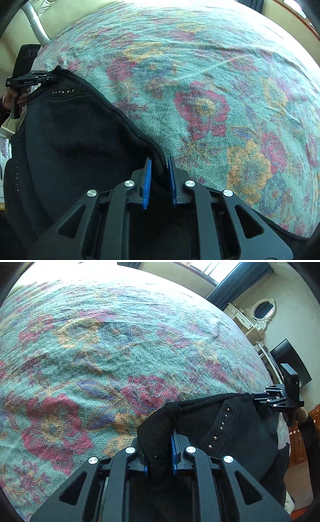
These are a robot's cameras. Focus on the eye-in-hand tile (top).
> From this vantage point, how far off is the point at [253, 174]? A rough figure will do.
11 cm.
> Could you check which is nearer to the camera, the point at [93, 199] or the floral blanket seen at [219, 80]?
The point at [93, 199].
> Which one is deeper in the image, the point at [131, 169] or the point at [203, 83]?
The point at [203, 83].
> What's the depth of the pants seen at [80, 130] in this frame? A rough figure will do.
14 cm.
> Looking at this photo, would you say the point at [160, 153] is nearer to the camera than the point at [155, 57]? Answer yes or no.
Yes.
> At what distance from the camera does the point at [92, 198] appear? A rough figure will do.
6 cm.
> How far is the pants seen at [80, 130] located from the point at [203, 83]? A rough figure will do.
17 cm.
